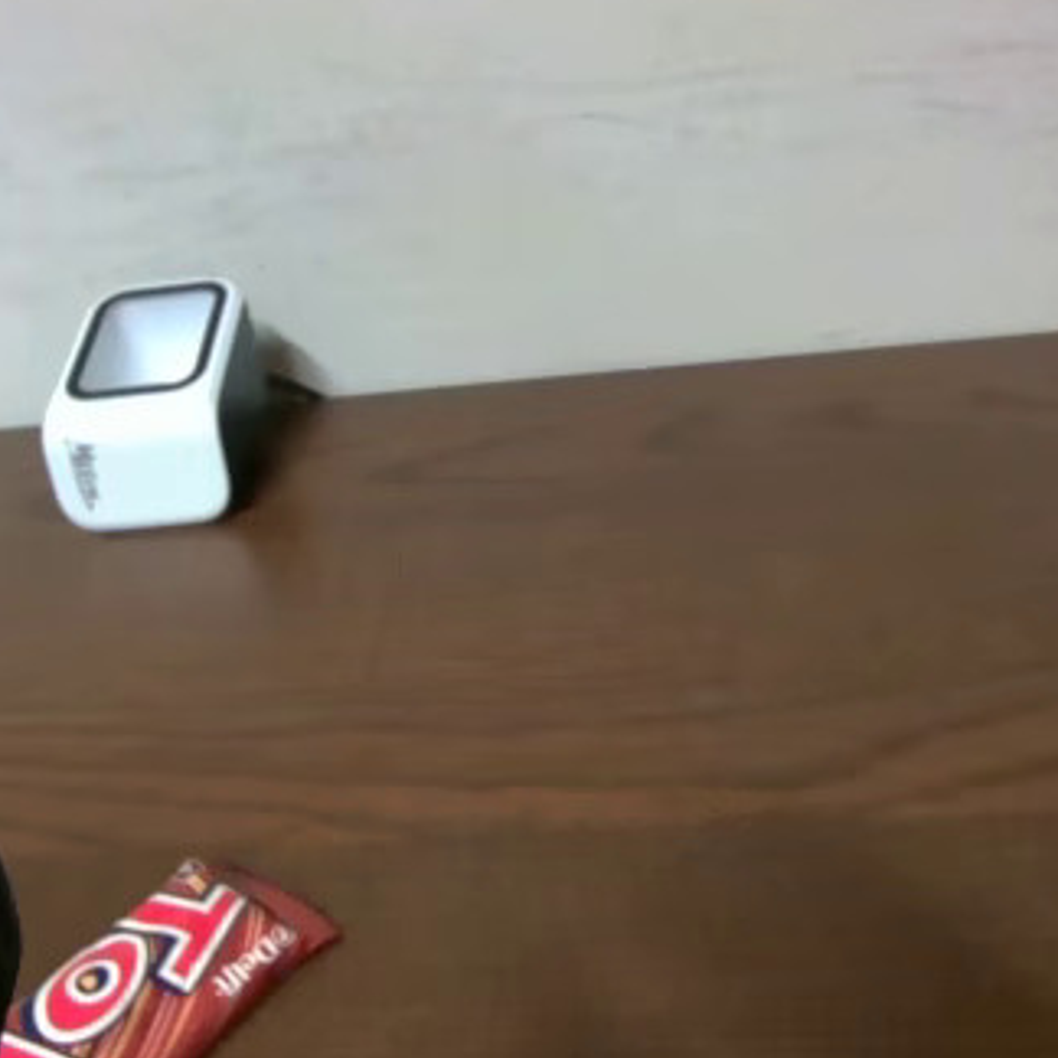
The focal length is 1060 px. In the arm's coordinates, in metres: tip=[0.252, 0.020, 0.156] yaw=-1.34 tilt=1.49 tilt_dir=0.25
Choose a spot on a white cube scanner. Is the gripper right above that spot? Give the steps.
White cube scanner: pixel (155, 426)
Spot straight below the gripper: below the image
Offset right in the image ≈ -0.187 m
Offset up in the image ≈ 0.368 m
Image right, in the arm's axes = (cos(yaw), sin(yaw)) = (cos(-1.34), sin(-1.34)) = (0.229, -0.973)
Image up, in the arm's axes = (-sin(yaw), cos(yaw)) = (0.973, 0.229)
Move = offset right · image right + offset up · image up = -0.187 · (0.229, -0.973) + 0.368 · (0.973, 0.229) = (0.315, 0.266) m
Goal = tip + move = (0.252, 0.020) + (0.315, 0.266) = (0.567, 0.286) m
Distance to move = √(0.315² + 0.266²) = 0.412 m
Lined up (within 0.02 m)? 0.412 ≥ 0.02, so no
